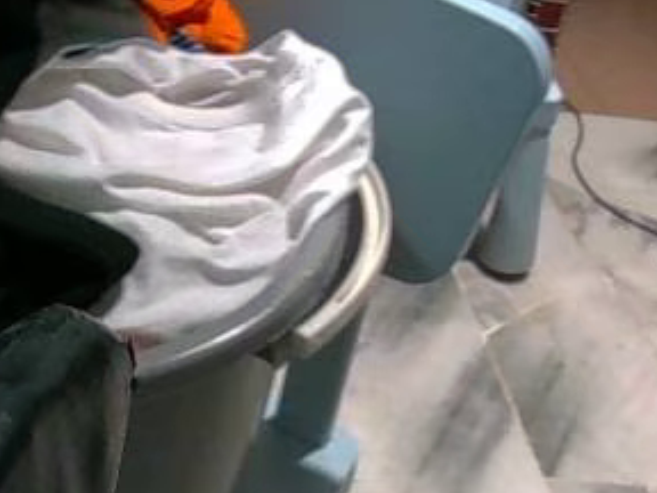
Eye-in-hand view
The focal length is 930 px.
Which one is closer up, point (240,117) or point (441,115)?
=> point (240,117)
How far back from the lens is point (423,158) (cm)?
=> 58.3
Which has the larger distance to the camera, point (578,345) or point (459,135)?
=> point (578,345)
